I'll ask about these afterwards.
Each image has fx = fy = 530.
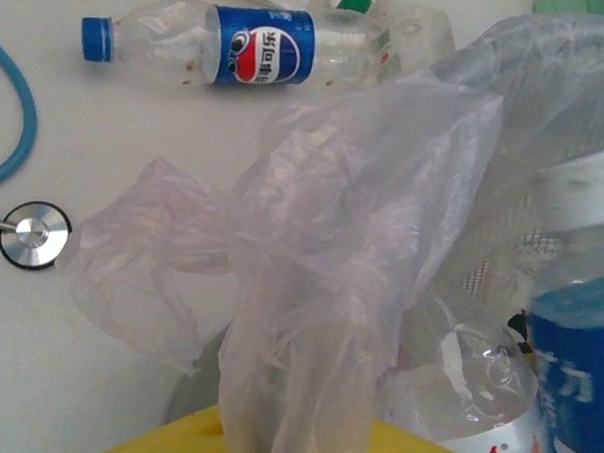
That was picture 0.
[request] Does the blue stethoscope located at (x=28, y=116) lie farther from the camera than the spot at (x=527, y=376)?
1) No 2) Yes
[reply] 2)
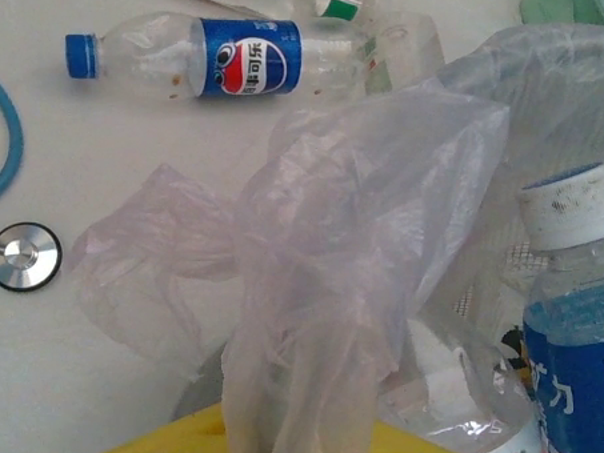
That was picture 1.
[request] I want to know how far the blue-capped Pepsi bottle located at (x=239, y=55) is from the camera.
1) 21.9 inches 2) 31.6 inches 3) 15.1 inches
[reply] 3)
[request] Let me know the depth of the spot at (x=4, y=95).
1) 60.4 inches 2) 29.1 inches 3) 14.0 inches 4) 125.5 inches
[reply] 3)
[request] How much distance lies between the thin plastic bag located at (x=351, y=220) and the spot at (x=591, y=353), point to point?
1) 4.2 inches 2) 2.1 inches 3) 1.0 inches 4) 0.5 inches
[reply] 1)
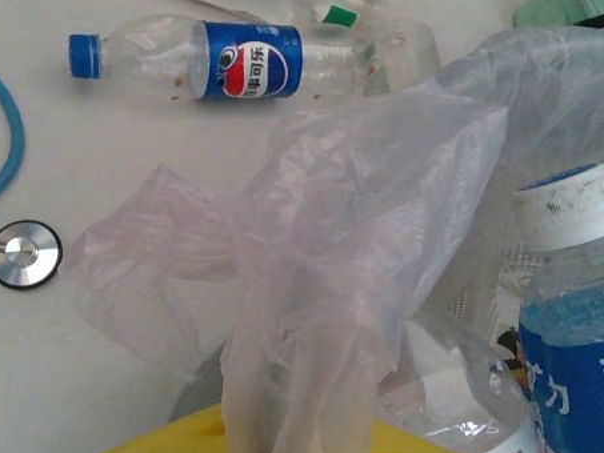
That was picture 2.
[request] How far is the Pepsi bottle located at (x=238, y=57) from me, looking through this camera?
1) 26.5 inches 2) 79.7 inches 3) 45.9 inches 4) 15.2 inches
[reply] 4)
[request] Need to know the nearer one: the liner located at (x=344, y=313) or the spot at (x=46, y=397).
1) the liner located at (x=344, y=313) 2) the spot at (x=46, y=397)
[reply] 1)
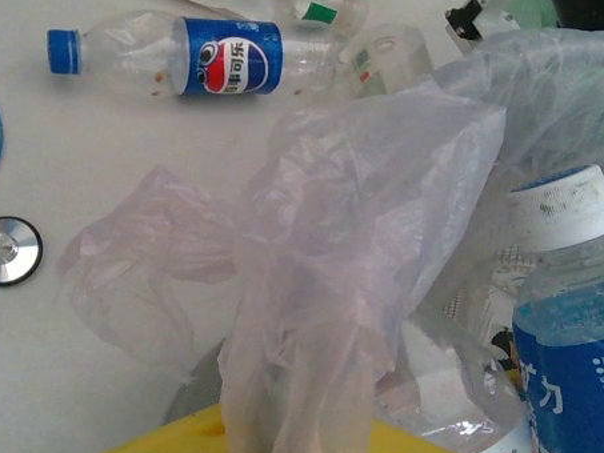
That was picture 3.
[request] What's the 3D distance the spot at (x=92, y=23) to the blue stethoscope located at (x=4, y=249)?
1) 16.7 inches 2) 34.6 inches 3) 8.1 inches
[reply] 3)
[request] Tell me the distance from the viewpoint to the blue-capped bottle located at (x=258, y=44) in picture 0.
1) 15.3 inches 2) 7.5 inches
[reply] 1)
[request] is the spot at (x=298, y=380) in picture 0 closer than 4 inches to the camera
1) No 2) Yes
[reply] 2)
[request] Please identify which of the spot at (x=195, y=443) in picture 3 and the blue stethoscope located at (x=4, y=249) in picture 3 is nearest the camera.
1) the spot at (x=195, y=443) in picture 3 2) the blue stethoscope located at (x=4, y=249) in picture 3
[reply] 1)
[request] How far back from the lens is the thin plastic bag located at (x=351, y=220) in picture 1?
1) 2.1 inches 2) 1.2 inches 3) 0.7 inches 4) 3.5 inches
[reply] 4)
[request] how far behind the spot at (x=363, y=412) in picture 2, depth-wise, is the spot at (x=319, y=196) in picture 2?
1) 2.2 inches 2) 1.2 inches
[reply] 2)
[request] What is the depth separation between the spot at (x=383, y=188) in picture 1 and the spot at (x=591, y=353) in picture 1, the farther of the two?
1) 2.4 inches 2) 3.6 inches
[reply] 1)
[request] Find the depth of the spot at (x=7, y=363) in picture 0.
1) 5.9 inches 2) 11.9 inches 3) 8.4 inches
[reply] 2)
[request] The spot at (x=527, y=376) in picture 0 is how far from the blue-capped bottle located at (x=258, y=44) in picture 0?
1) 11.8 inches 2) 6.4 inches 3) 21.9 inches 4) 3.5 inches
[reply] 1)
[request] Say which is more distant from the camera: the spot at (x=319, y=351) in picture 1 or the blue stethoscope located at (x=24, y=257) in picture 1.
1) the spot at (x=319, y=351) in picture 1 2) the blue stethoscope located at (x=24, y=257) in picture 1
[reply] 2)
